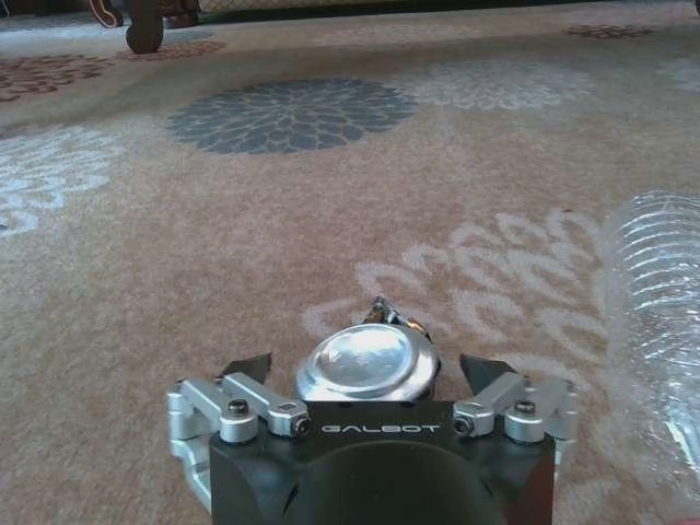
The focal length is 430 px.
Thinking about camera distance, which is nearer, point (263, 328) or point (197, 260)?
point (263, 328)

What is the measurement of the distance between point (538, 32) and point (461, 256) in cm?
102.3

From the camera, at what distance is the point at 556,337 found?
0.822 ft

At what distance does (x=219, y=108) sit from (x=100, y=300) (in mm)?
461

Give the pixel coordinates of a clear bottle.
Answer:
[656, 329]

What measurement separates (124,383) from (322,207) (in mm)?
221

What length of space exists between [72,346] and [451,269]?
256 mm

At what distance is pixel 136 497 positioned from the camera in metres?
0.189

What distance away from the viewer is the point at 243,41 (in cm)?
122.3

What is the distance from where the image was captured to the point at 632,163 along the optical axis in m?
0.432

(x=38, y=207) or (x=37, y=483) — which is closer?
(x=37, y=483)

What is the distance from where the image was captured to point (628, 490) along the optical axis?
0.179m

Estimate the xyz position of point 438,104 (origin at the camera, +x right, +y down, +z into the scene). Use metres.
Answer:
(0.136, -0.234, 0.624)

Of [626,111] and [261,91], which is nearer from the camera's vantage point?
[626,111]

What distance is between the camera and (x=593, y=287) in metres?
0.285

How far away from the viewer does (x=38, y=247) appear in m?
0.365

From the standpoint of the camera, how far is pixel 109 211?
41.2 cm

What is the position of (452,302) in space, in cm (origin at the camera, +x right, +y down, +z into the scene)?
(7.1, 2.5, 28.1)
